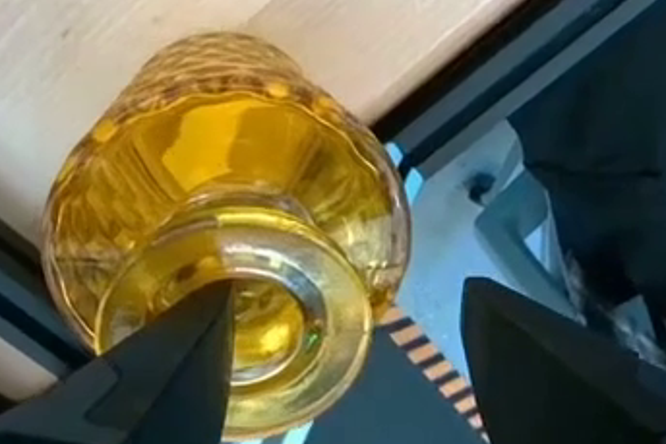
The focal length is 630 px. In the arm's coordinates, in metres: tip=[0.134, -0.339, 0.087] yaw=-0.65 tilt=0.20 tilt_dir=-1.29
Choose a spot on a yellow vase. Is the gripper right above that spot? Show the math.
Yellow vase: pixel (229, 179)
Where the gripper would land: (346, 302)
Gap right in the picture ≈ -0.019 m
Gap up in the picture ≈ 0.017 m
Picture right, in the arm's axes = (cos(yaw), sin(yaw)) = (cos(-0.65), sin(-0.65)) = (0.796, -0.605)
Picture up, in the arm's axes = (-sin(yaw), cos(yaw)) = (0.605, 0.796)
Move = gap right * picture right + gap up * picture up = -0.019 * (0.796, -0.605) + 0.017 * (0.605, 0.796) = (-0.005, 0.025) m
New position = tip + move = (0.134, -0.339) + (-0.005, 0.025) = (0.129, -0.314) m
Length of the move = sqrt((-0.005)^2 + 0.025^2) = 0.025 m
Lined up (within 0.02 m)? 0.025 >= 0.02, so no
